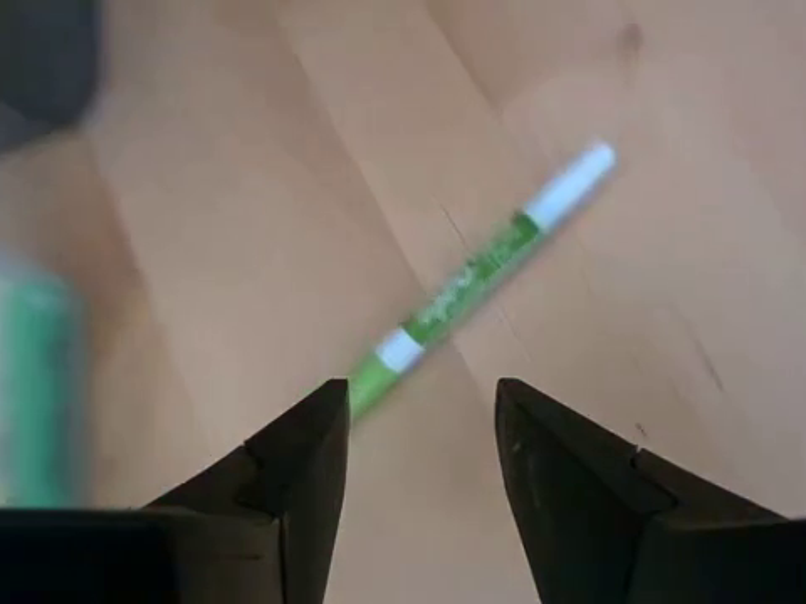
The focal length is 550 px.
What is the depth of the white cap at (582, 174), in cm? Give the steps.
Physical span ~ 3.1 cm
Endpoints: (535, 222), (610, 147)
Apparent span = sqrt((610 - 535)**2 + (222 - 147)**2) = 106 px
Distance from the camera = focal length * physical span / apparent span = 550 * 3.1 / 106 = 16.1 cm
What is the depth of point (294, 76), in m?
0.20
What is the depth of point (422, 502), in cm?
17.2
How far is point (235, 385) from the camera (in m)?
0.20
